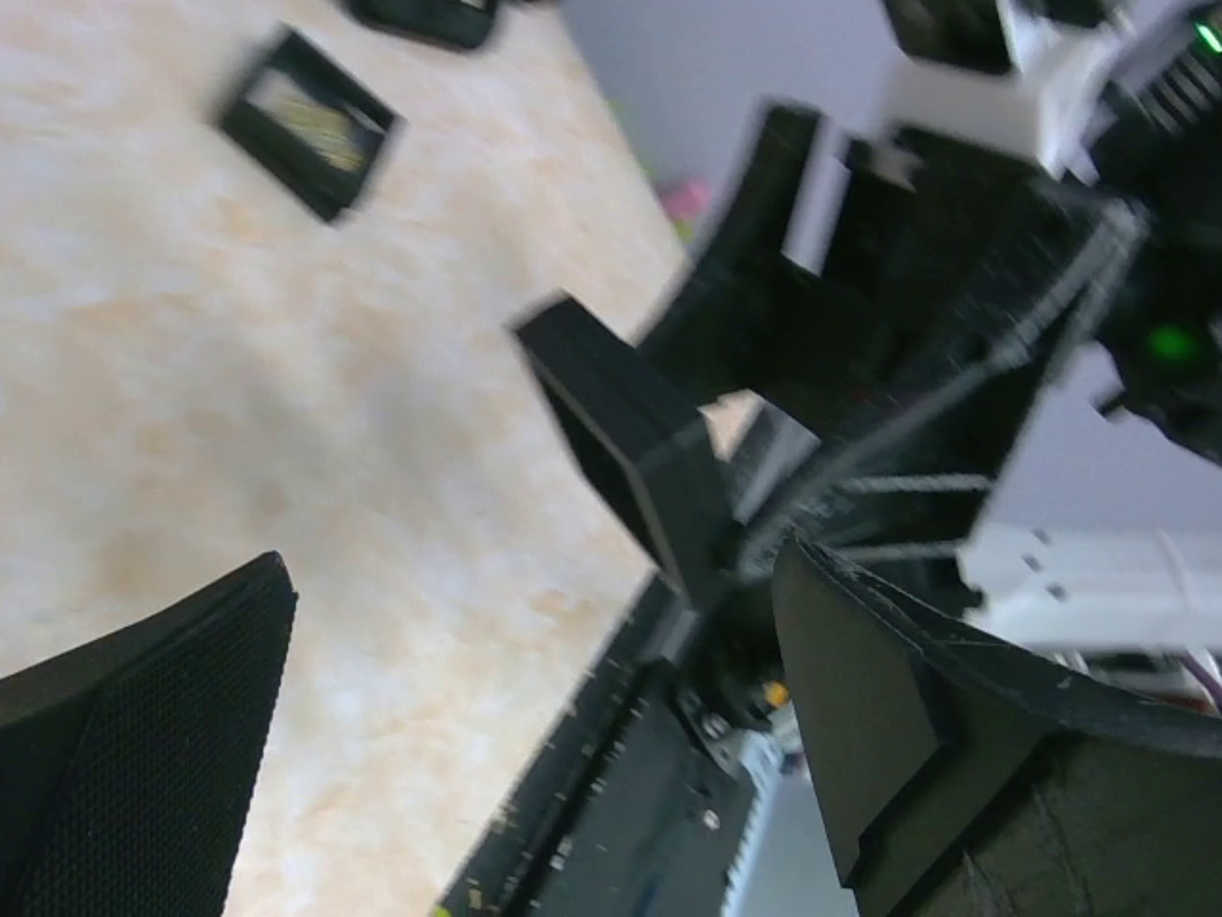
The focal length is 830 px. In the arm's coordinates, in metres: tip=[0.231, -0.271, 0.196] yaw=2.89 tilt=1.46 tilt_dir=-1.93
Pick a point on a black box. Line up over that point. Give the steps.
Black box: at (306, 119)
Where the gripper would land: (121, 727)
Error right in the picture ≈ 0.004 m
Error up in the picture ≈ 0.279 m
Picture right, in the arm's axes = (cos(yaw), sin(yaw)) = (cos(2.89), sin(2.89)) = (-0.969, 0.249)
Picture up, in the arm's axes = (-sin(yaw), cos(yaw)) = (-0.249, -0.969)
Move = error right * picture right + error up * picture up = 0.004 * (-0.969, 0.249) + 0.279 * (-0.249, -0.969) = (-0.073, -0.269) m
New position = tip + move = (0.231, -0.271) + (-0.073, -0.269) = (0.158, -0.540) m
Length of the move = sqrt((-0.073)^2 + (-0.269)^2) = 0.279 m
Already lined up (within 0.02 m)? 0.279 >= 0.02, so no
